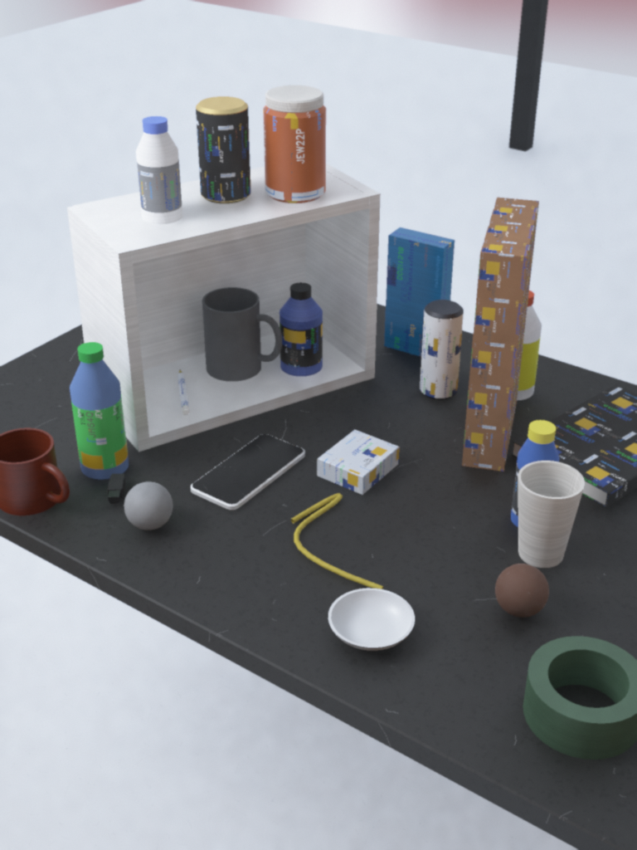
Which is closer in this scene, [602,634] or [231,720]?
[602,634]

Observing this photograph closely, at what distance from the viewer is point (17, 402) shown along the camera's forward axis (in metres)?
1.570

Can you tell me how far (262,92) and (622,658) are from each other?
4.599m

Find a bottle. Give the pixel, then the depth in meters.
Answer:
(158, 173), 1.354 meters

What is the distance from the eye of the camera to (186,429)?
1491mm

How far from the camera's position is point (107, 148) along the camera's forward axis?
4612 mm

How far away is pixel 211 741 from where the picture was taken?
1.968 metres

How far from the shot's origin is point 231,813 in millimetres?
1841

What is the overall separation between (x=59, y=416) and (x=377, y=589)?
56.9cm

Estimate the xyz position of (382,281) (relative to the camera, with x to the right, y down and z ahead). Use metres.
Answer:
(0.204, -0.453, 3.543)

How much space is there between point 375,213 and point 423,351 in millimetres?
203

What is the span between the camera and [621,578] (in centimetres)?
125.4

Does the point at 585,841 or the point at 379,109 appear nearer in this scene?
the point at 585,841

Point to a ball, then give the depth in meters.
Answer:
(148,505), 1.291 meters

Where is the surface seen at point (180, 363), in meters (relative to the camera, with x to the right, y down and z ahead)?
(-0.201, -0.089, 1.628)

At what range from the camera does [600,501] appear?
4.500 ft

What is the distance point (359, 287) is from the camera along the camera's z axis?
5.116 feet

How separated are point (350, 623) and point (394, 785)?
0.813 metres

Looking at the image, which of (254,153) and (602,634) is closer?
(602,634)
